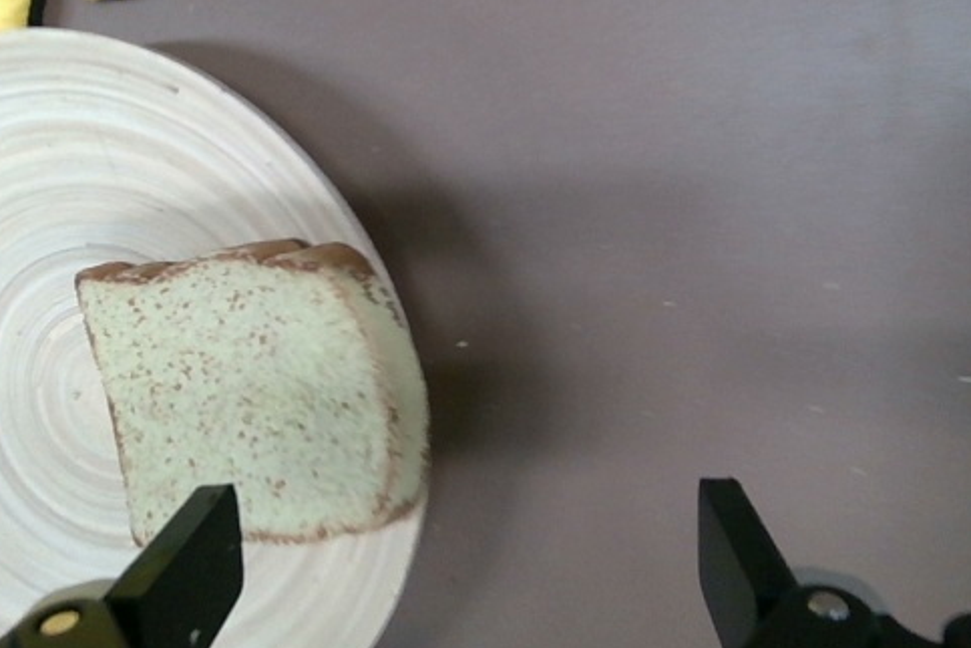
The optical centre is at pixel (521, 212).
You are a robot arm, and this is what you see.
**Could you work out the 3D offset from the gripper's fingertips to the bread? Three numbers please, in mm, along the camera axes: x right, y down, z forward.**
(-85, -4, 122)

